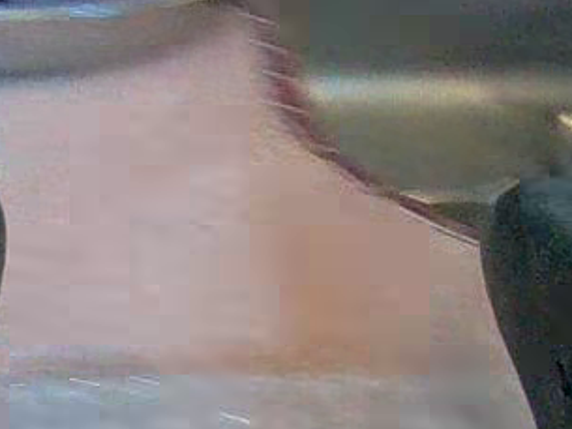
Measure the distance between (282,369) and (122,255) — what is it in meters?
0.046

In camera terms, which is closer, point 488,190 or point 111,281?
point 111,281

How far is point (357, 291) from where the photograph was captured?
16.9 cm

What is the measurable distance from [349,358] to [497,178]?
35.4cm

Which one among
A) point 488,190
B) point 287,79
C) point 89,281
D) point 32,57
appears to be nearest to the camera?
point 89,281

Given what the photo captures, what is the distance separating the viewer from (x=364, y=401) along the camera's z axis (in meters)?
0.145

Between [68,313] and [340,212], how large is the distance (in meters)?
0.073

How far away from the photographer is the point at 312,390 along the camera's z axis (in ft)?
0.475

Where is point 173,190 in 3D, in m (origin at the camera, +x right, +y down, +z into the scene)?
(-0.029, -0.006, 0.190)

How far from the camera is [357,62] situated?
492 mm

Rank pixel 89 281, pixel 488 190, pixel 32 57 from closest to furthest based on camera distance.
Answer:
pixel 89 281
pixel 32 57
pixel 488 190

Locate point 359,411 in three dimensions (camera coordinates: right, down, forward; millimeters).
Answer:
(13, 36, 143)

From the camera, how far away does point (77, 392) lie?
13.6 centimetres

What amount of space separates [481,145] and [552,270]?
1.411 ft

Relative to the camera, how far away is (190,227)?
0.587 ft

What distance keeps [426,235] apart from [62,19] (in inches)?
4.46

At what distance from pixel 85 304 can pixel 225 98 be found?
0.091m

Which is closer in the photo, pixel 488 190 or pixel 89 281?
pixel 89 281

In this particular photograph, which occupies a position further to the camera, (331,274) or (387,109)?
(387,109)

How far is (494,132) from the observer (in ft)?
1.694

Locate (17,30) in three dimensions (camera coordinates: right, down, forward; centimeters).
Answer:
(-7.4, -5.1, 20.1)

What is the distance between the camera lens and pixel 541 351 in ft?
0.299

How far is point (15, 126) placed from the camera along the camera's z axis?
0.659ft
